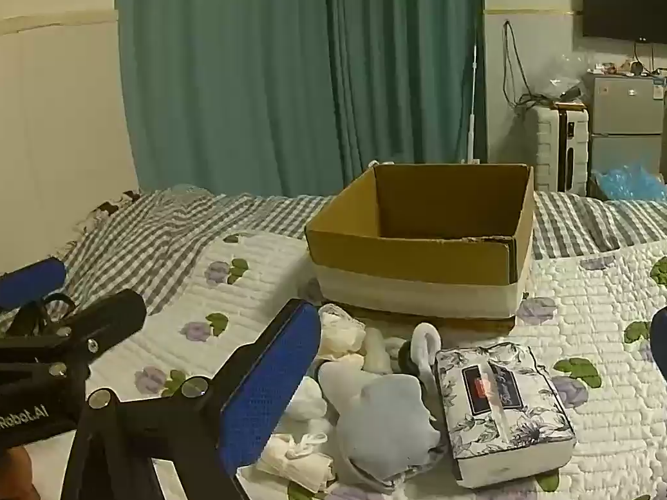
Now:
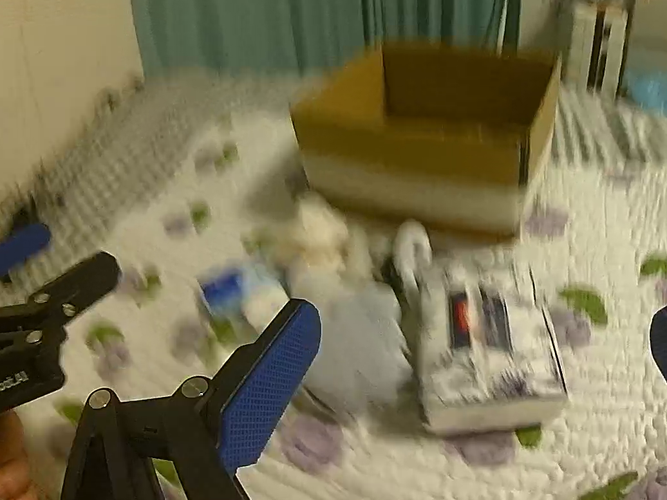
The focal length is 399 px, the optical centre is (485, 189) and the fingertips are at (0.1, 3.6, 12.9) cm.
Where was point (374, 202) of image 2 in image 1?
[383, 307]
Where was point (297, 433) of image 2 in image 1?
out of view
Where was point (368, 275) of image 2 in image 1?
[387, 369]
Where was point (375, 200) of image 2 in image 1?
[384, 305]
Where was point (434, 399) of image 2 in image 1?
[463, 453]
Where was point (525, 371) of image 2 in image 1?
[538, 423]
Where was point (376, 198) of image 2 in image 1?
[385, 303]
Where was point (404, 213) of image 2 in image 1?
[411, 315]
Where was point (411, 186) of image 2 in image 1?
[415, 290]
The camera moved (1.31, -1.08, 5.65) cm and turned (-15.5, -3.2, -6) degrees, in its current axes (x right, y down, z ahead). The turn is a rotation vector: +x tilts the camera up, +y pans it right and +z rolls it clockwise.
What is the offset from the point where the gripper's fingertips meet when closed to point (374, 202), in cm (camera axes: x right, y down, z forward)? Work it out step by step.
In image 1: (383, 307)
Lens distortion: too large to triangulate
Depth by eye: about 35.1 cm
Right of the camera: about -10.1 cm
Down from the camera: about 1.2 cm
Offset = (right, down, depth) - fingertips = (-10.1, 1.2, 35.1) - (0.1, 3.6, 12.9) = (-10.2, -2.4, 22.2) cm
If I closed now, would that point be between the fingertips? no
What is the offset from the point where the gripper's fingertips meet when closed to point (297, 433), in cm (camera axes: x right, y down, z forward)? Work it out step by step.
In image 1: out of view, so can't triangulate
Depth by eye: about 19.9 cm
Right of the camera: about -12.1 cm
Down from the camera: about 15.6 cm
Offset = (right, down, depth) - fingertips = (-12.1, 15.6, 19.9) - (0.1, 3.6, 12.9) = (-12.2, 12.0, 7.0) cm
If I closed now, would that point be between the fingertips? no
